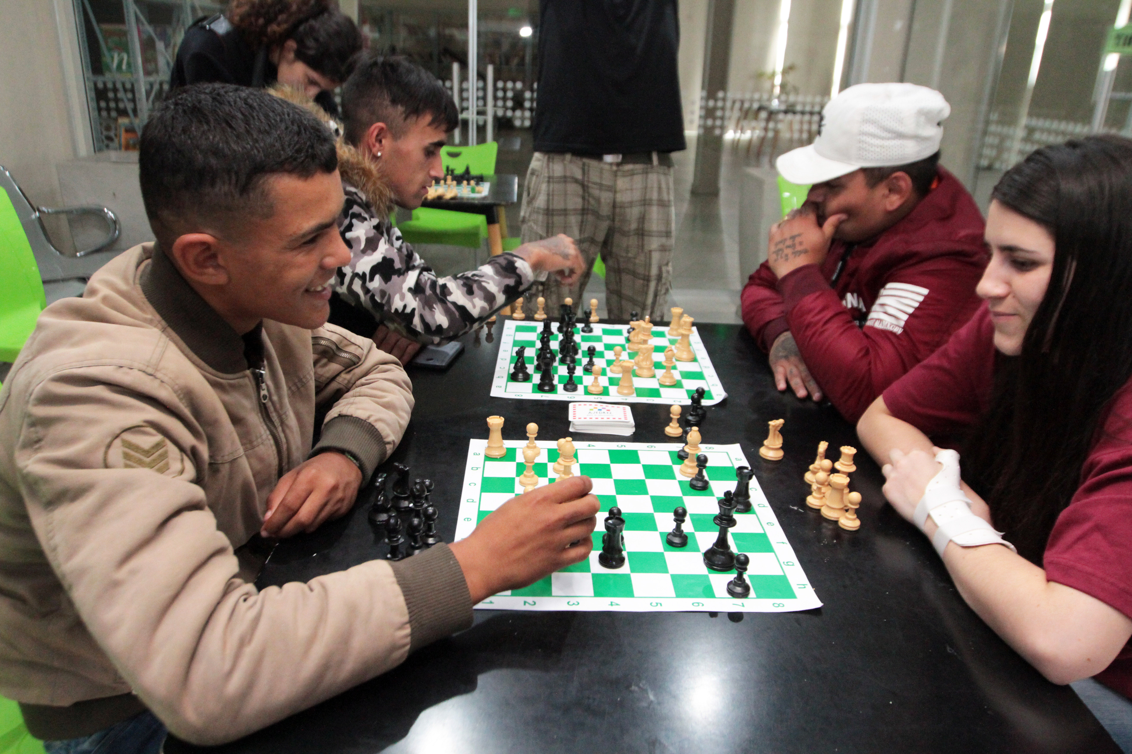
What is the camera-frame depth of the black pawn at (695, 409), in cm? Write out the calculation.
Edge pixels: (703, 387), (693, 427)
Real size parallel to the image plane ≈ 9.0 cm
Apparent size = √((703 - 693)² + (427 - 387)²) = 41 px
Focal length ≈ 710 px
Depth = focal length × real size / apparent size = 710 × 9.0 / 41 = 155.9 cm
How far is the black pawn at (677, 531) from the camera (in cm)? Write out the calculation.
Edge pixels: (678, 506), (677, 547)
Real size parallel to the image plane ≈ 6.6 cm
Apparent size = √((678 - 677)² + (547 - 506)²) = 41 px
Depth = focal length × real size / apparent size = 710 × 6.6 / 41 = 114.3 cm
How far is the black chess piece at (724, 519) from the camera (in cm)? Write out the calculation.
Edge pixels: (727, 490), (724, 571)
Real size parallel to the image plane ≈ 12.6 cm
Apparent size = √((727 - 724)² + (571 - 490)²) = 81 px
Depth = focal length × real size / apparent size = 710 × 12.6 / 81 = 110.4 cm
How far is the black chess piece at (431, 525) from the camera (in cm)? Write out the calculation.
Edge pixels: (428, 505), (432, 545)
Real size parallel to the image plane ≈ 6.4 cm
Apparent size = √((432 - 428)² + (545 - 505)²) = 40 px
Depth = focal length × real size / apparent size = 710 × 6.4 / 40 = 113.6 cm
